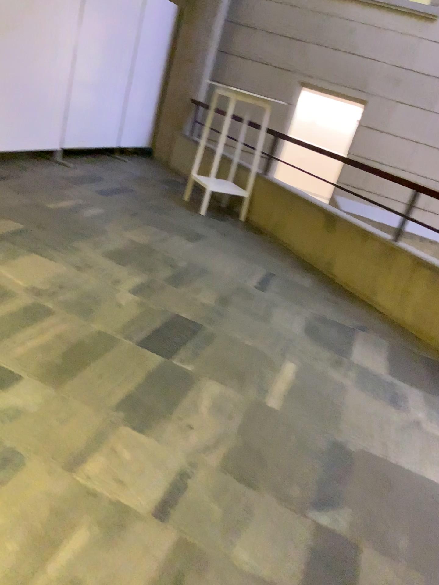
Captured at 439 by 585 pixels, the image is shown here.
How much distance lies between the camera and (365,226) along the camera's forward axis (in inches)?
152

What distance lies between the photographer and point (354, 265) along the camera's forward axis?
3822mm

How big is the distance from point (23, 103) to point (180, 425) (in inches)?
144

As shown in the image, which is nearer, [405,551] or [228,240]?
[405,551]

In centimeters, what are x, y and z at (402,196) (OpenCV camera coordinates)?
(138, -67, 365)

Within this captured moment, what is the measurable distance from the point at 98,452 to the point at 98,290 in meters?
1.23

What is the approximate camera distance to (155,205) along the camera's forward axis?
4598mm

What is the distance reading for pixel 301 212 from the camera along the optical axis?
4.43 metres

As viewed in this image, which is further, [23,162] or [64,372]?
[23,162]

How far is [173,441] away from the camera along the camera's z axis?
1.72 m

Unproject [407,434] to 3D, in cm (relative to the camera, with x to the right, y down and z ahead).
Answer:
(85, 67, 219)

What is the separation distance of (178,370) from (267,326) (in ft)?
2.73

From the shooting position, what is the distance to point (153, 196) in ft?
16.1

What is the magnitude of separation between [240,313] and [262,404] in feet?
2.89

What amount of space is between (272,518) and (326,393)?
91 cm

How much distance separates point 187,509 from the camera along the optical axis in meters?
1.46

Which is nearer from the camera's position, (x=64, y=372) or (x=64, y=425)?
(x=64, y=425)

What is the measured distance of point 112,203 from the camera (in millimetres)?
4281

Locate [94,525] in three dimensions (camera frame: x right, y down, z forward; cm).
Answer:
(-34, 65, 132)

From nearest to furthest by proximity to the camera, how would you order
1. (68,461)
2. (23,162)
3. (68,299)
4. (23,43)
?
(68,461)
(68,299)
(23,43)
(23,162)

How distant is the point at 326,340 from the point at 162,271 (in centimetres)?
112

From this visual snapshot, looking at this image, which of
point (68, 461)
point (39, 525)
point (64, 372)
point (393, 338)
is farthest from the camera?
point (393, 338)

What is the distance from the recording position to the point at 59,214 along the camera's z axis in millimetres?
3635
